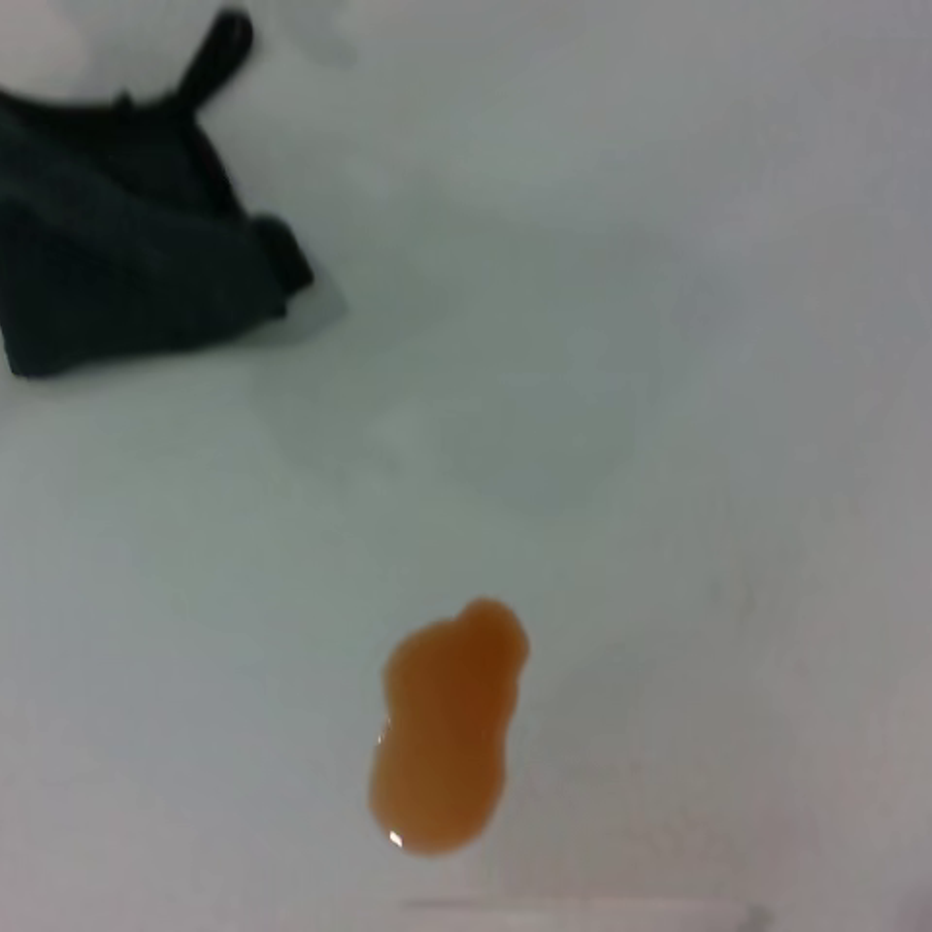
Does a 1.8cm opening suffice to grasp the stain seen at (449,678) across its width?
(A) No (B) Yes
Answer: A
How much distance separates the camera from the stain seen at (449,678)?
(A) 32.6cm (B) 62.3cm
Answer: A
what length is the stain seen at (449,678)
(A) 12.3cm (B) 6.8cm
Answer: B
